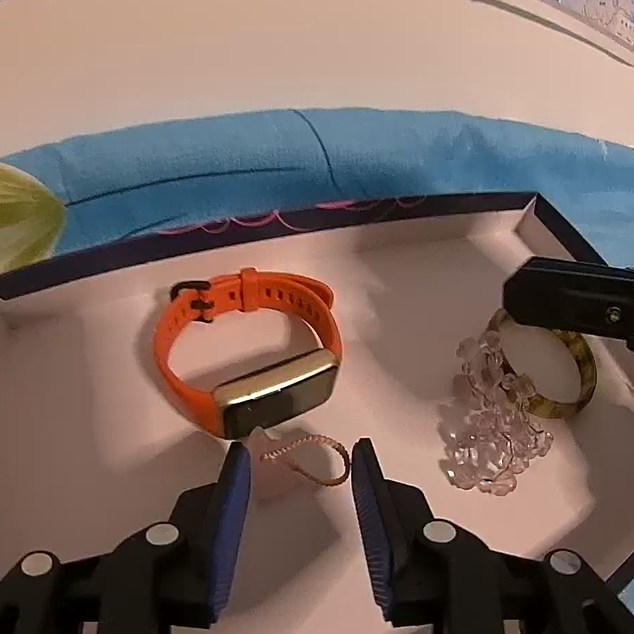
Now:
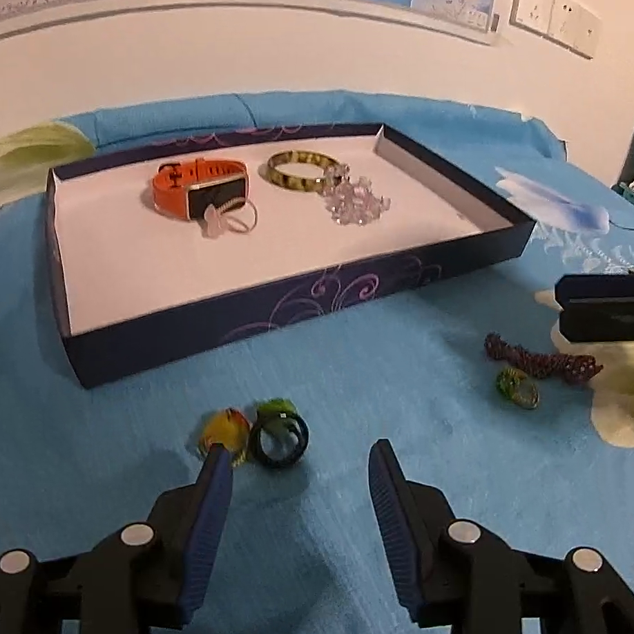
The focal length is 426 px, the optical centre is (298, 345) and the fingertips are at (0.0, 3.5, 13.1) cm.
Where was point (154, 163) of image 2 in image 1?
[164, 269]
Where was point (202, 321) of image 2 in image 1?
out of view
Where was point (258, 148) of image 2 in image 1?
[349, 239]
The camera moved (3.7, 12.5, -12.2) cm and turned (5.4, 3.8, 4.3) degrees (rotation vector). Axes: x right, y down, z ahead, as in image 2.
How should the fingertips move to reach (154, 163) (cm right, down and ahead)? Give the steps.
In image 1: (164, 269)
Lens distortion: too large to triangulate
Depth by eye ≈ 28.3 cm
Right of the camera ≈ -10.7 cm
Down from the camera ≈ -13.5 cm
From the fingertips = (right, down, depth) - fingertips = (-10.7, -13.5, 28.3) - (0.0, 3.5, 13.1) = (-10.7, -17.0, 15.2) cm
Between the fingers? no
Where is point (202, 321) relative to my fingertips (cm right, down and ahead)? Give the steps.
In image 1: out of view, so can't triangulate
Depth by eye ≈ 17.0 cm
Right of the camera = (x - centre x) · depth / focal length = (202 - 298) · 17.0 / 426 = -3.8 cm
Down from the camera = (y - centre y) · depth / focal length = (321 - 345) · 17.0 / 426 = -1.0 cm
From the fingertips = (right, down, depth) - fingertips = (-3.8, -1.0, 17.0) - (0.0, 3.5, 13.1) = (-3.8, -4.5, 3.9) cm
Between the fingers? no
